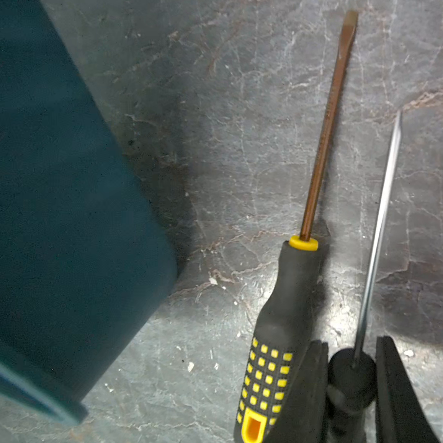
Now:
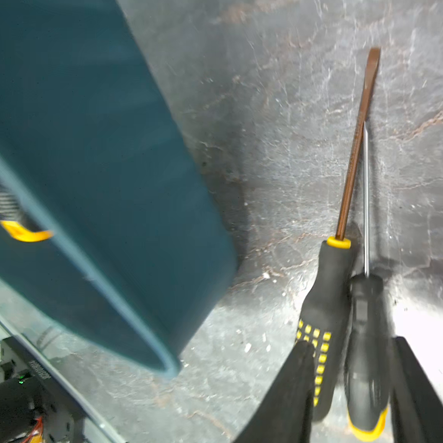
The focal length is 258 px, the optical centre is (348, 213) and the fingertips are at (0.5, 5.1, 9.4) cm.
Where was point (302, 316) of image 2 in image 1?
[257, 333]
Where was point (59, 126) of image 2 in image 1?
out of view
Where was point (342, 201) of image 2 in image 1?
[308, 195]
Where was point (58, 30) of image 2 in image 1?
out of view
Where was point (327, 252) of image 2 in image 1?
[289, 255]
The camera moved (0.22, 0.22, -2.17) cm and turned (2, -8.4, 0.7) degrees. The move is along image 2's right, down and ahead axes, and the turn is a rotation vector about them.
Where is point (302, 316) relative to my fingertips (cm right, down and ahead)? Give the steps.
Same point in image 1: (257, 333)
Lens distortion: small
Corrected for the turn = (257, 333) rotated by (-2, 8.4, -0.7) degrees = (298, 340)
Shift in y = 340 - 316 = 24 px
Pixels from centre = 340 - 213 = 127 px
Depth = (focal length × move down - pixels from centre × move ahead) / shift = (258 × 0.22 - 127 × (-2.17)) / 24 = (56.76 - (-275.59)) / 24 = 332.35 / 24 = 13.8 cm
Right of the camera ≈ -2.5 cm
Down from the camera ≈ 5.2 cm
Offset = (right, down, depth) - fingertips = (-2.5, 5.2, 13.8) - (0.5, 5.1, 9.4) = (-3.0, 0.1, 4.4) cm
Between the fingers? no
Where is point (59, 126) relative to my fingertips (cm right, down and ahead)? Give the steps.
Same point in image 1: out of view, so can't triangulate
Depth ≈ 8.2 cm
Right of the camera ≈ -9.2 cm
Down from the camera ≈ -2.6 cm
Offset = (right, down, depth) - fingertips = (-9.2, -2.6, 8.2) - (0.5, 5.1, 9.4) = (-9.7, -7.7, -1.2) cm
Between the fingers? no
